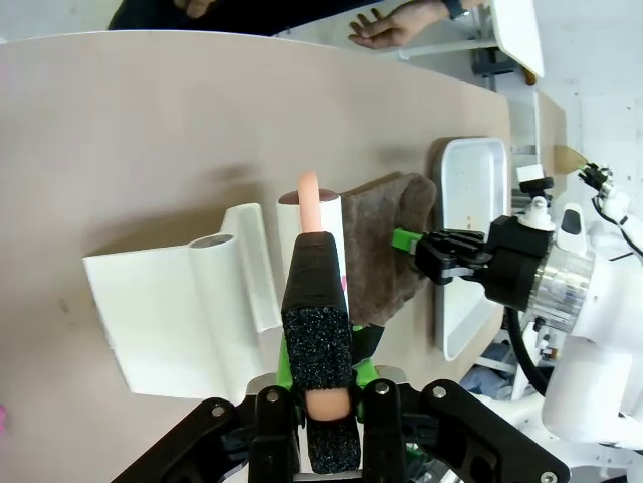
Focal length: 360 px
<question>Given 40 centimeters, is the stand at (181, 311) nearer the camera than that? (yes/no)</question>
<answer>yes</answer>
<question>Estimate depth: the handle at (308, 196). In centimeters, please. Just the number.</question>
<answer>18</answer>
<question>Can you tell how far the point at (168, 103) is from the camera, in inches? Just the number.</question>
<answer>9</answer>
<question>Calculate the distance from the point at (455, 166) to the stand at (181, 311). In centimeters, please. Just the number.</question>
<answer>49</answer>
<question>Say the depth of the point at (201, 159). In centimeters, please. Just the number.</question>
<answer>25</answer>
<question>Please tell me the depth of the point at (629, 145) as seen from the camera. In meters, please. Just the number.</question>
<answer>2.50</answer>
